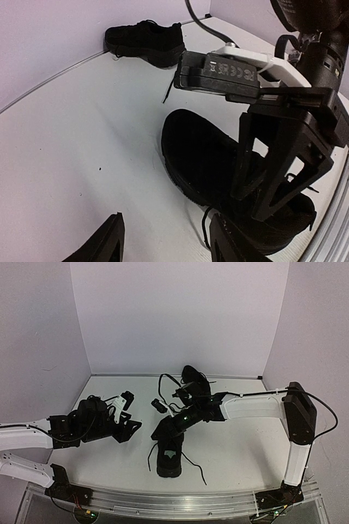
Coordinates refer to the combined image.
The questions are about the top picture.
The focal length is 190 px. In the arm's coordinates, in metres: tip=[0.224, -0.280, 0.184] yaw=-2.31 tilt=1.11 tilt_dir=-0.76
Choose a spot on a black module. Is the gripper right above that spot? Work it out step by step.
Black module: at (218, 70)
Where the gripper would land: (166, 240)
Gap right in the picture: about 0.026 m
Gap up in the picture: about 0.070 m
Picture right, in the arm's axes = (cos(yaw), sin(yaw)) = (cos(-2.31), sin(-2.31)) = (-0.674, -0.739)
Picture up, in the arm's axes = (-sin(yaw), cos(yaw)) = (0.739, -0.674)
Move = gap right * picture right + gap up * picture up = 0.026 * (-0.674, -0.739) + 0.070 * (0.739, -0.674) = (0.034, -0.066) m
Goal = tip + move = (0.224, -0.280) + (0.034, -0.066) = (0.258, -0.346) m
Distance to move = sqrt(0.034^2 + (-0.066)^2) = 0.074 m
Lined up (within 0.02 m)? 0.074 >= 0.02, so no
